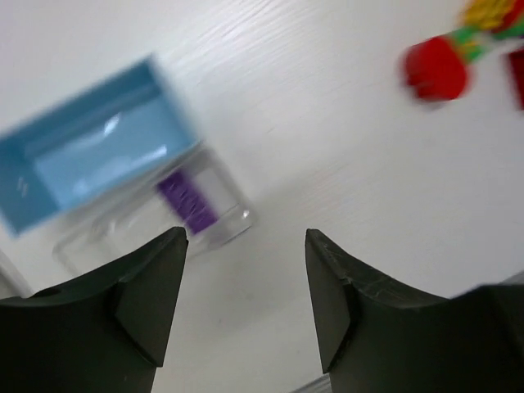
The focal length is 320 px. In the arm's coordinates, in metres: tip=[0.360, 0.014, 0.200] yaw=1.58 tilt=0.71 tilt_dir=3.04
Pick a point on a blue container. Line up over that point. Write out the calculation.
Blue container: pixel (123, 128)
Where the gripper would land: (235, 182)
Offset right in the picture ≈ -0.108 m
Offset up in the picture ≈ 0.056 m
Picture right, in the arm's axes = (cos(yaw), sin(yaw)) = (cos(1.58), sin(1.58)) = (-0.009, 1.000)
Picture up, in the arm's axes = (-sin(yaw), cos(yaw)) = (-1.000, -0.009)
Move = offset right · picture right + offset up · picture up = -0.108 · (-0.009, 1.000) + 0.056 · (-1.000, -0.009) = (-0.055, -0.109) m
Target = tip + move = (0.360, 0.014) + (-0.055, -0.109) = (0.305, -0.095) m
Distance to move = √((-0.055)² + (-0.109)²) = 0.122 m
Already lined up (within 0.02 m)? 0.122 ≥ 0.02, so no
